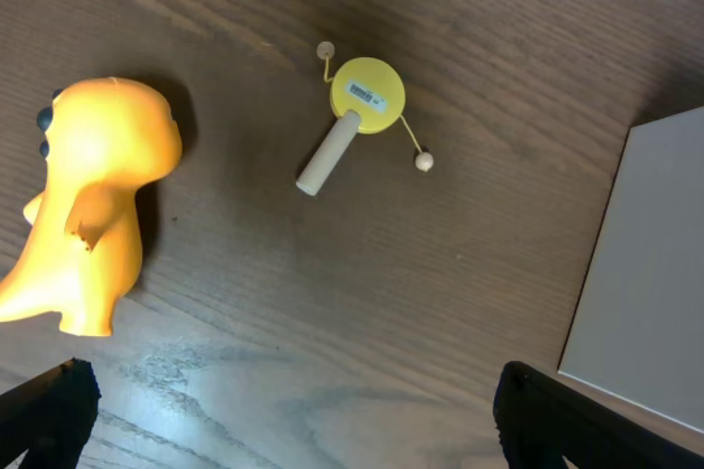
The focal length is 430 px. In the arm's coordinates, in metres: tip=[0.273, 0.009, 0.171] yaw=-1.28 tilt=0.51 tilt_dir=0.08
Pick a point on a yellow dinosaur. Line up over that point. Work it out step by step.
Yellow dinosaur: at (111, 145)
Going straight down, the gripper lands at: (255, 299)
Offset right in the image ≈ -0.076 m
Offset up in the image ≈ 0.083 m
Image right, in the arm's axes = (cos(yaw), sin(yaw)) = (cos(-1.28), sin(-1.28)) = (0.287, -0.958)
Image up, in the arm's axes = (-sin(yaw), cos(yaw)) = (0.958, 0.287)
Move = offset right × image right + offset up × image up = -0.076 × (0.287, -0.958) + 0.083 × (0.958, 0.287) = (0.058, 0.097) m
Target = tip + move = (0.273, 0.009) + (0.058, 0.097) = (0.331, 0.106) m
Length of the move = √(0.058² + 0.097²) = 0.113 m
Already lined up (within 0.02 m)? 0.113 ≥ 0.02, so no
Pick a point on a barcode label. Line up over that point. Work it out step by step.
Barcode label: at (355, 89)
Going straight down, the gripper lands at: (255, 299)
Offset right in the image ≈ 0.062 m
Offset up in the image ≈ 0.137 m
Image right, in the arm's axes = (cos(yaw), sin(yaw)) = (cos(-1.28), sin(-1.28)) = (0.287, -0.958)
Image up, in the arm's axes = (-sin(yaw), cos(yaw)) = (0.958, 0.287)
Move = offset right × image right + offset up × image up = 0.062 × (0.287, -0.958) + 0.137 × (0.958, 0.287) = (0.149, -0.020) m
Target = tip + move = (0.273, 0.009) + (0.149, -0.020) = (0.422, -0.011) m
Length of the move = √(0.149² + (-0.020)²) = 0.150 m
Already lined up (within 0.02 m)? 0.150 ≥ 0.02, so no
